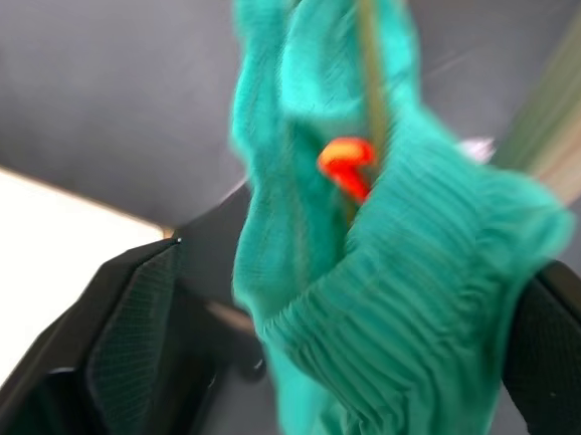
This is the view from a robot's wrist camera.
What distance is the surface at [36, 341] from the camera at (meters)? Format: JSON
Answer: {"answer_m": 0.064}
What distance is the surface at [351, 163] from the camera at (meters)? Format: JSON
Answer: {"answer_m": 0.100}
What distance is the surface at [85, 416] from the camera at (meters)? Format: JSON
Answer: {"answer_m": 0.063}
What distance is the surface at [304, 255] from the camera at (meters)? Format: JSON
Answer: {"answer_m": 0.110}
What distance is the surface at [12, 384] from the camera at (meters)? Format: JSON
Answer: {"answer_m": 0.058}
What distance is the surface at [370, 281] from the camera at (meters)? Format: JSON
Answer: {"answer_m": 0.082}
